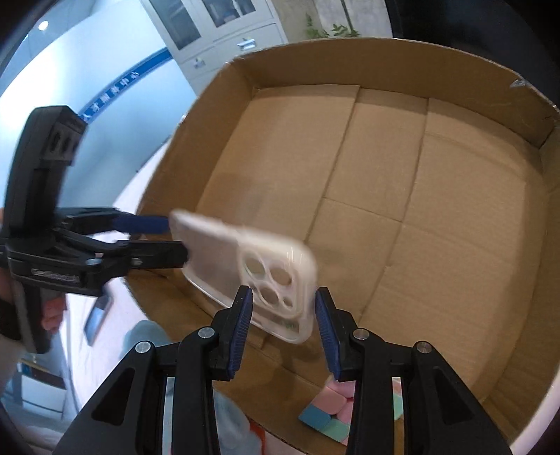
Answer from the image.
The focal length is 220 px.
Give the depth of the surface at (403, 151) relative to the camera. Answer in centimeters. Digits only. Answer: 17.5
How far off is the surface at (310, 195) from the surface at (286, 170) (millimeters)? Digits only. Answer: 44
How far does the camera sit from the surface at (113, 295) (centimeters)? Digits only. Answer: 37.2
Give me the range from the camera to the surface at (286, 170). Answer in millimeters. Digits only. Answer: 231
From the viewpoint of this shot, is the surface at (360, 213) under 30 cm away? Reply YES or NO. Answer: YES
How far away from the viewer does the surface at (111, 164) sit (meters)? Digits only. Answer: 1.042
